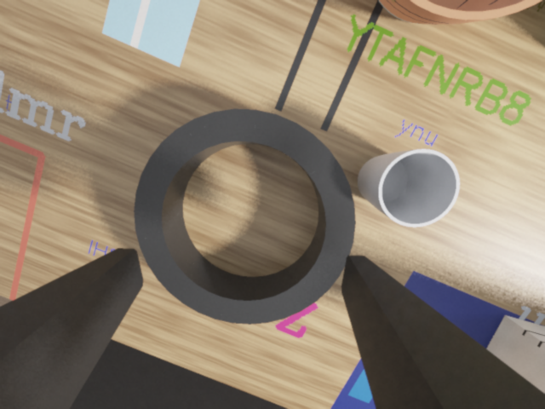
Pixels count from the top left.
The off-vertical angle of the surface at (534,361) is 0 deg.
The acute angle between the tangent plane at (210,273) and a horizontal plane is 90 deg.
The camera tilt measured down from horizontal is 78 deg.
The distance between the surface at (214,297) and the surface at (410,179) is 11 centimeters.
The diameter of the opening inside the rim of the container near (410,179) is 3 centimeters.
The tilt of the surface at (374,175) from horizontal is 87 deg.
